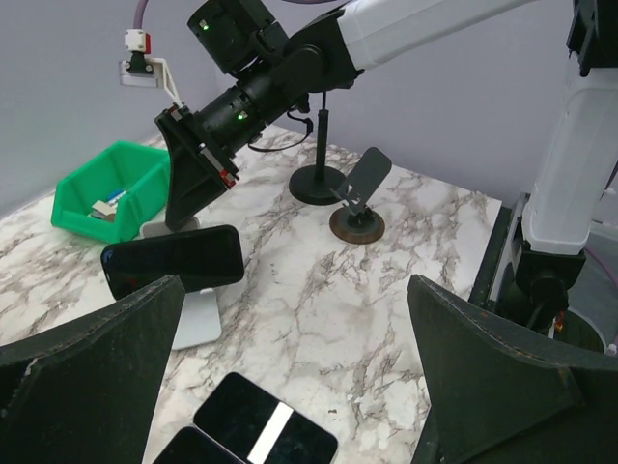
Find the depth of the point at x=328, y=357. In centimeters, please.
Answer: 46.5 cm
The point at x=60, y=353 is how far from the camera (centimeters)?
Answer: 7.7 cm
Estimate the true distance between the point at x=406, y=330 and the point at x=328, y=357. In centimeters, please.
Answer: 11.2 cm
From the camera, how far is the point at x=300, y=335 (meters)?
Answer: 0.485 m
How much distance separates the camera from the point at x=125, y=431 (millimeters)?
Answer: 104 mm
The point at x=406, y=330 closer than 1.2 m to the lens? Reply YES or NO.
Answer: YES
